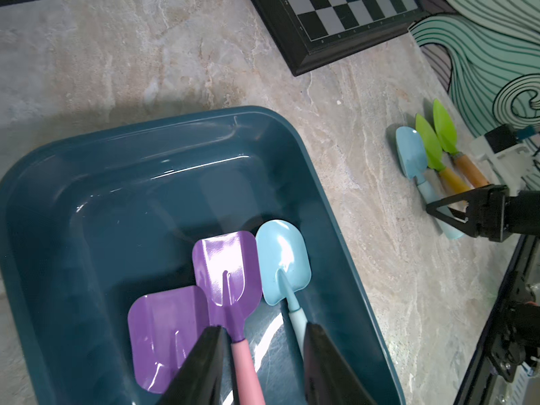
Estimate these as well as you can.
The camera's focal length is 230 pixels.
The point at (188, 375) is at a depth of 65 mm.
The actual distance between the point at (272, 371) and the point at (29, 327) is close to 209 mm.
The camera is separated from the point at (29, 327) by 131 mm.
